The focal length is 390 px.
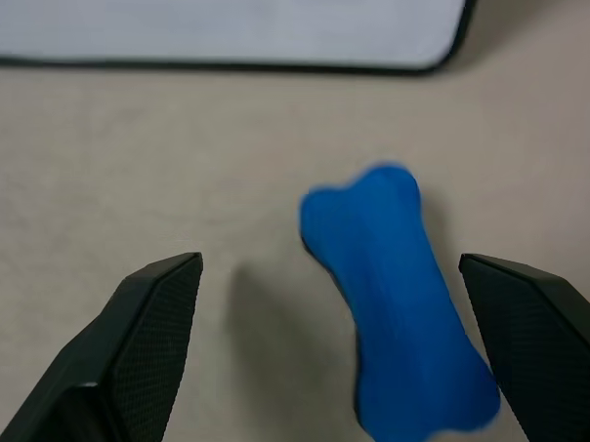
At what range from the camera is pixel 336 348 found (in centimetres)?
10.8

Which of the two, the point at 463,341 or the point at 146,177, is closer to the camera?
the point at 463,341

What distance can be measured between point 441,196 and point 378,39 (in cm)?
6.0

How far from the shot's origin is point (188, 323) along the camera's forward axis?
90 millimetres

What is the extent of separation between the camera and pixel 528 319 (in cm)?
7.3

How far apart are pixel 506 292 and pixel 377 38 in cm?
9.8

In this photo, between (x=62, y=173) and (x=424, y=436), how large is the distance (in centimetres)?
14.0

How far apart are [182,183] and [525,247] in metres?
0.11

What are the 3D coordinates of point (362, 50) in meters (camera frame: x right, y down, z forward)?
(0.024, -0.062, 0.139)

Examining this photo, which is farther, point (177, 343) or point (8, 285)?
point (8, 285)

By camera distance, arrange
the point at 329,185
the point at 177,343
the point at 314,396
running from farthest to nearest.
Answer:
the point at 329,185, the point at 314,396, the point at 177,343

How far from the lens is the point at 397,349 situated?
95 mm

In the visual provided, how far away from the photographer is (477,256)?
0.297 ft

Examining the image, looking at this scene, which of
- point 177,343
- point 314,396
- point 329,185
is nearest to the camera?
point 177,343

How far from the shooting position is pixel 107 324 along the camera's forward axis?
62 mm

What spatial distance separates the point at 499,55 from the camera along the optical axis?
0.15m

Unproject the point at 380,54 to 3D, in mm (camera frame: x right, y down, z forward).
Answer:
(31, -60, 140)

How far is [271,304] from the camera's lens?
115 millimetres

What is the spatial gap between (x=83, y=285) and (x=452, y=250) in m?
0.12

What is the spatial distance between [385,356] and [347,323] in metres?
0.02

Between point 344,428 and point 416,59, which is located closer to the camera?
point 344,428

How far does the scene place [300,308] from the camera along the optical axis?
0.374 ft

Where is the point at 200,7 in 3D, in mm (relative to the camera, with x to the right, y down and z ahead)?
(-32, -73, 131)
